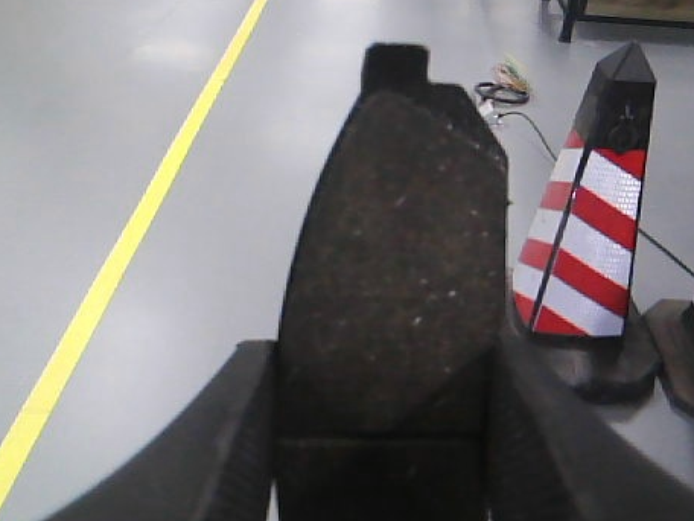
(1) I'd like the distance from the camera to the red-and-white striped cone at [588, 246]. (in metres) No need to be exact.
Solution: Roughly 1.4 m.
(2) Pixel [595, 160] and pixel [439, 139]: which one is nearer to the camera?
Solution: Pixel [439, 139].
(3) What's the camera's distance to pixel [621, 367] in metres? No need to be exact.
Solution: Roughly 1.5 m.
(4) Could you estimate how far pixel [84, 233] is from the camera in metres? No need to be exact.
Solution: Roughly 1.9 m.
